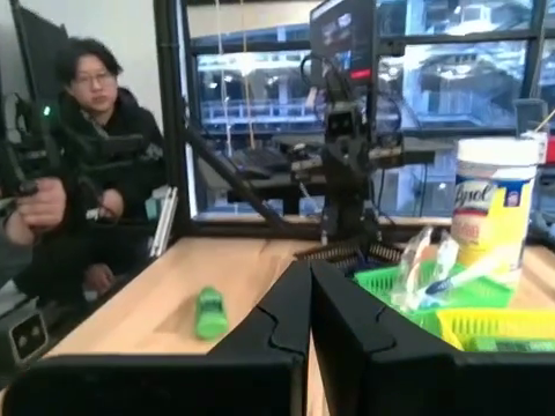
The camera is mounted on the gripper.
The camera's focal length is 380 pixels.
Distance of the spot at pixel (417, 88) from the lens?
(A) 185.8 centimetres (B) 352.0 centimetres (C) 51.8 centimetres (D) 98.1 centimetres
B
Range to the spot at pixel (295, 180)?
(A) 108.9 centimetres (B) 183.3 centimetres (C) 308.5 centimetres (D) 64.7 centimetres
D
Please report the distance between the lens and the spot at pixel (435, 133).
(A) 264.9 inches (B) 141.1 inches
B
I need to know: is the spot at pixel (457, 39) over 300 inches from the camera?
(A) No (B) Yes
A
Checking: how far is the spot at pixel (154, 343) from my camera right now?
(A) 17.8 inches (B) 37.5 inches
A
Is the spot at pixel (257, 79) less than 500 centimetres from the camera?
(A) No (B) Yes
B
